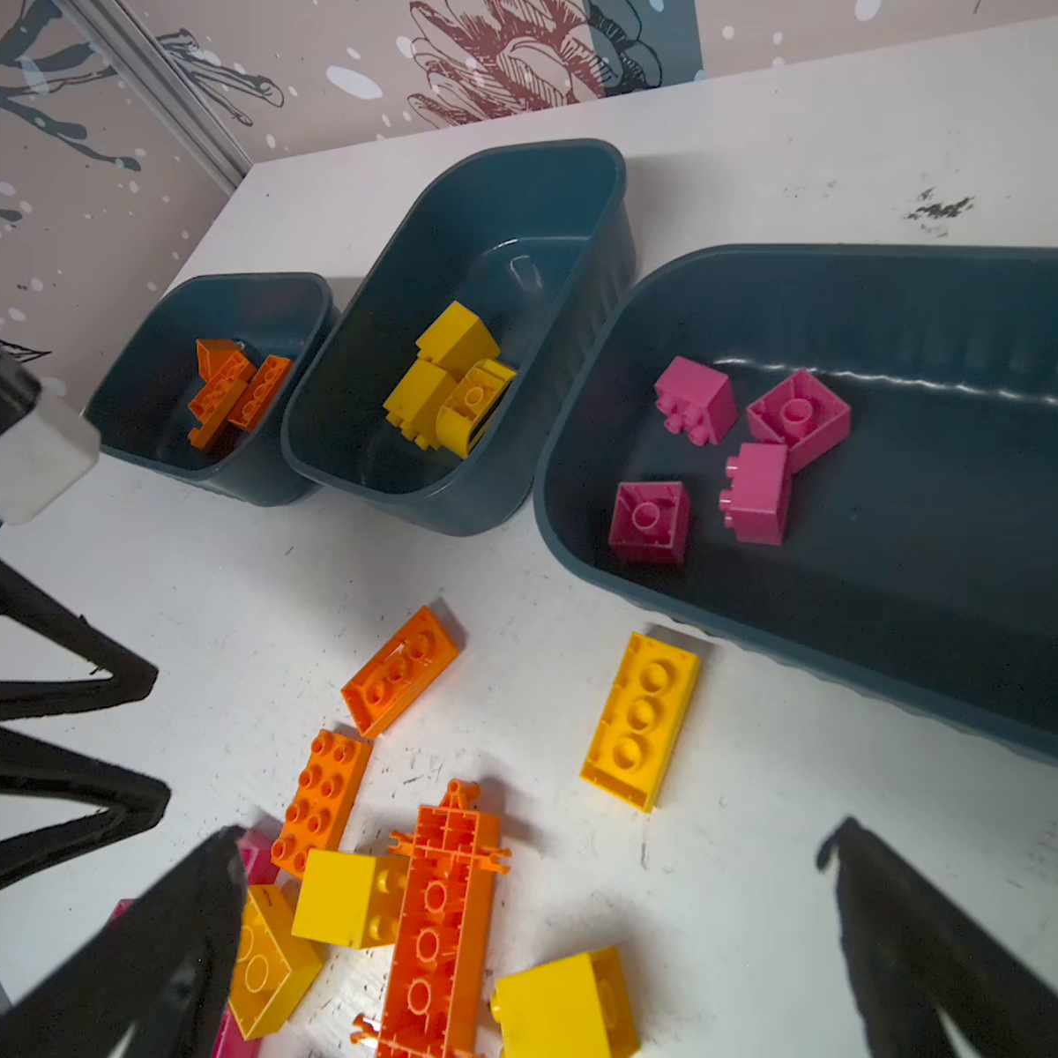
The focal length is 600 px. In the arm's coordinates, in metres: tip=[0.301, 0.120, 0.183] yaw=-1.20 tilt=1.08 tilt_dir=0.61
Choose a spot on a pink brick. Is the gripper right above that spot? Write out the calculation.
Pink brick: at (694, 391)
Where the gripper would land: (718, 890)
Offset right in the picture ≈ 0.026 m, ignoring height (the point only appears left of the landing spot because of the viewpoint)
Offset up in the picture ≈ 0.195 m
Picture right, in the arm's axes = (cos(yaw), sin(yaw)) = (cos(-1.20), sin(-1.20)) = (0.362, -0.932)
Picture up, in the arm's axes = (-sin(yaw), cos(yaw)) = (0.932, 0.362)
Move = offset right × picture right + offset up × picture up = 0.026 × (0.362, -0.932) + 0.195 × (0.932, 0.362) = (0.191, 0.046) m
Goal = tip + move = (0.301, 0.120) + (0.191, 0.046) = (0.492, 0.166) m
Length of the move = √(0.191² + 0.046²) = 0.196 m
Lined up (within 0.02 m)? 0.196 ≥ 0.02, so no
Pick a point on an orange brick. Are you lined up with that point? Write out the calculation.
Orange brick: at (317, 817)
Where the gripper would land: (718, 890)
Offset right in the picture ≈ -0.190 m
Offset up in the picture ≈ 0.032 m
Picture right, in the arm's axes = (cos(yaw), sin(yaw)) = (cos(-1.20), sin(-1.20)) = (0.362, -0.932)
Picture up, in the arm's axes = (-sin(yaw), cos(yaw)) = (0.932, 0.362)
Move = offset right × picture right + offset up × picture up = -0.190 × (0.362, -0.932) + 0.032 × (0.932, 0.362) = (-0.039, 0.189) m
Goal = tip + move = (0.301, 0.120) + (-0.039, 0.189) = (0.262, 0.309) m
Length of the move = √((-0.039)² + 0.189²) = 0.193 m
Lined up (within 0.02 m)? 0.193 ≥ 0.02, so no
